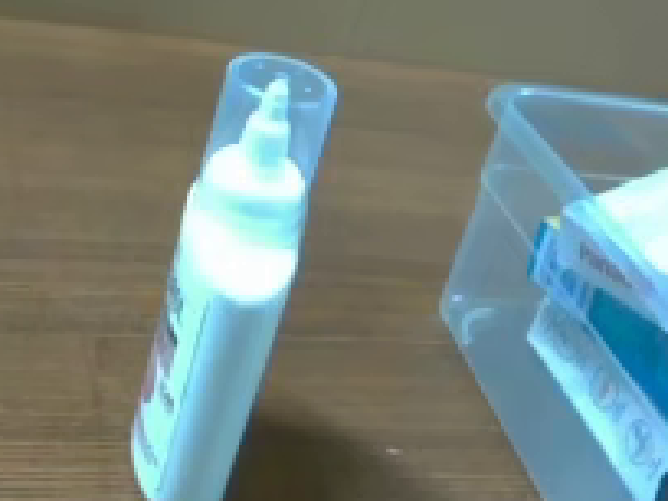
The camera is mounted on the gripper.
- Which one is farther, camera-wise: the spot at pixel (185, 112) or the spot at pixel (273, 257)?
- The spot at pixel (185, 112).
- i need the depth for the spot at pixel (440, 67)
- Somewhere near 686 millimetres.
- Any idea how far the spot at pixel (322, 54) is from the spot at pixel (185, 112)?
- 143 millimetres
